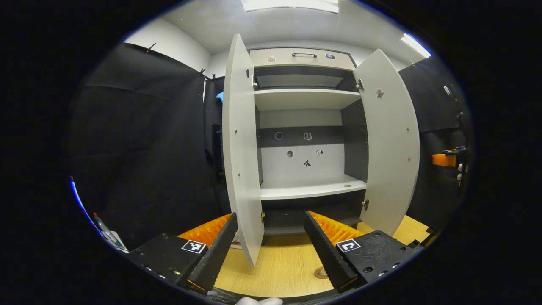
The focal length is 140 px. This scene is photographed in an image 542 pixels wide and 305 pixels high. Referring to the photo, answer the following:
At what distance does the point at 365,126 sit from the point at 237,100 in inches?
20.23

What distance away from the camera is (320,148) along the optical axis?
2.337 feet

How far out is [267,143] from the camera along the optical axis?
2.368ft

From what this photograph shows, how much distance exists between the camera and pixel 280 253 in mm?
440

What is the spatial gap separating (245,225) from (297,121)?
623mm

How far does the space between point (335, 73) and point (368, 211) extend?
724 millimetres

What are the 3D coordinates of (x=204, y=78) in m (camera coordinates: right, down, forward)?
(-0.598, -0.783, 0.942)

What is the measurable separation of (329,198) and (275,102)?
26.07 inches

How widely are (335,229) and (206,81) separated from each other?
1.409 metres

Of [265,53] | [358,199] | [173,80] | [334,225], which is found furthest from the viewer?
[173,80]

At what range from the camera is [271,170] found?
2.408ft

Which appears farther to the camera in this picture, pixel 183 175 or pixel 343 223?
pixel 183 175

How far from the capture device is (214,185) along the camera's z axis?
1053 mm

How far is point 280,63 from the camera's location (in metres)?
0.439

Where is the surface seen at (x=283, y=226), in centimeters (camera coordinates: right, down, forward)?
(5.7, 35.9, 51.0)

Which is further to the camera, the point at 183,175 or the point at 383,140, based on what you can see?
the point at 183,175

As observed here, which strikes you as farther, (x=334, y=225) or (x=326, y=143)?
(x=326, y=143)

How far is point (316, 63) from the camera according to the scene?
0.431m

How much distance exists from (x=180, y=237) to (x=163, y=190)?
2.632ft

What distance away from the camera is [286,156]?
0.724m

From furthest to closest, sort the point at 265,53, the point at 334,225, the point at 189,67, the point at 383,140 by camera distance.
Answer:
the point at 189,67, the point at 265,53, the point at 383,140, the point at 334,225

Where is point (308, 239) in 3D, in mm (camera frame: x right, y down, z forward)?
(190, 482, 530)

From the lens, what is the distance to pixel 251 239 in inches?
11.01
